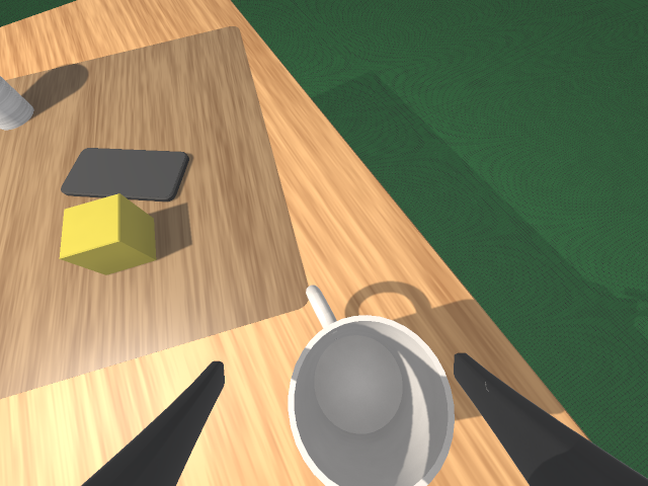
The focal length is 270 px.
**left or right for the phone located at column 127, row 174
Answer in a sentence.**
To center on the phone located at column 127, row 174, the arm must translate left.

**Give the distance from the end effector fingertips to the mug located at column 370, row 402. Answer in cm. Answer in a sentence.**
The separation between the fingertips and the mug located at column 370, row 402 measures 13.4 cm.

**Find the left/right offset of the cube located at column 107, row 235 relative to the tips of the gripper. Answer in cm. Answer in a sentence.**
With respect to the gripper tips, the lateral displacement of the cube located at column 107, row 235 is 20.2 cm to the left.

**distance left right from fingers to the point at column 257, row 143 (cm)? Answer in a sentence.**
In the left-right direction, the point at column 257, row 143 is displaced from the claw by 9.0 cm to the left.

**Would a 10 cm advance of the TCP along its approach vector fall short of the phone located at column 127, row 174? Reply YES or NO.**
YES

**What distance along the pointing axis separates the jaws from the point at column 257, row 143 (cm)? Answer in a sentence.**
The remaining forward travel before the fingers are even with the point at column 257, row 143 is 25.3 cm.

